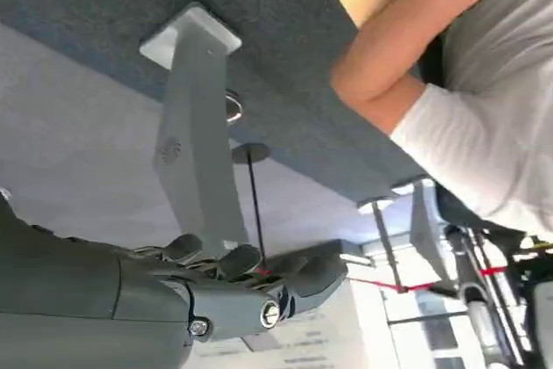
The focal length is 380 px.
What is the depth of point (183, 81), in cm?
131.3
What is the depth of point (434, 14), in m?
0.442
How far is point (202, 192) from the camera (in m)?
1.151
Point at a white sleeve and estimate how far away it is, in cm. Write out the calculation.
Location: (448, 134)
Edge pixels: (419, 99), (517, 181)
Apparent size = sqrt((517 - 419)^2 + (181 - 99)^2) = 128 px
True size: about 18.9 cm
Distance = focal length * true size / apparent size = 380 * 18.9 / 128 = 56.1 cm
